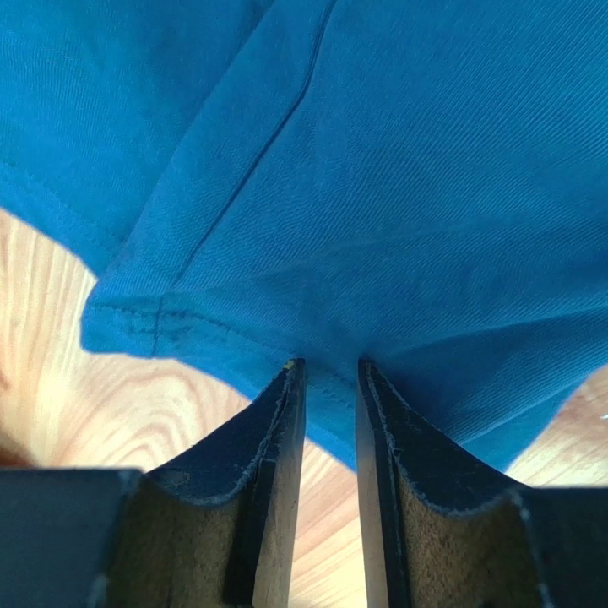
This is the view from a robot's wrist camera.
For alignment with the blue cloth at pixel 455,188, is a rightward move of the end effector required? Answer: Yes
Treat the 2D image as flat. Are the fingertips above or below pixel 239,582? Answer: Above
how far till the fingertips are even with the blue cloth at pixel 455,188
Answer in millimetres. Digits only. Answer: 12
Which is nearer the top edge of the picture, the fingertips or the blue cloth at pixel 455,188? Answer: The blue cloth at pixel 455,188
